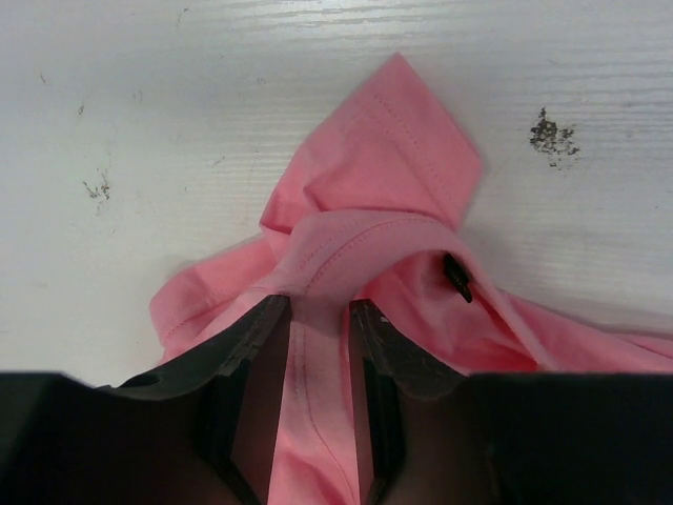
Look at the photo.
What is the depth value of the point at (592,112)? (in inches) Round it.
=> about 6 inches
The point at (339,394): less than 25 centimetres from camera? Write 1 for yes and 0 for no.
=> 1
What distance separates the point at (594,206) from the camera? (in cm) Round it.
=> about 16 centimetres
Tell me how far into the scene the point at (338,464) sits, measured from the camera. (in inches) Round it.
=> about 7 inches
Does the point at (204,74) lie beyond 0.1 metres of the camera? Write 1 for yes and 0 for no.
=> 1
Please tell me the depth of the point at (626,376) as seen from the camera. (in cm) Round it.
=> about 3 centimetres
